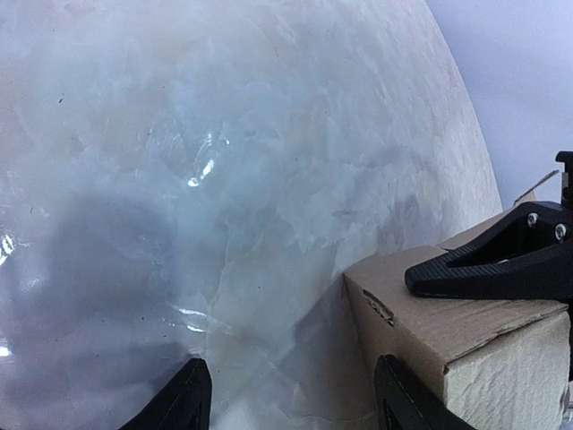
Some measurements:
Input: how far sideways is the box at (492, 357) from the tool tip
(in centimeters) Number only. Count left as positive.
Output: -5.0
Input: camera to the box distance pls
(in centimeters) Number only.
Output: 6.2
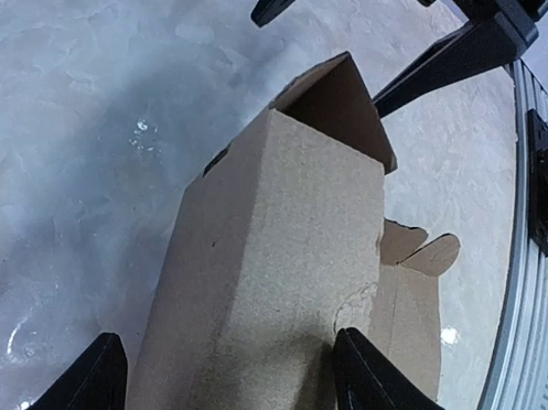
Input: how far sideways is the box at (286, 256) from the tool tip
(in centimeters) Number only. Use signs: + is left.
Output: -1.6
Input: camera to the box distance pls
(in centimeters) Number only.
Output: 10.0
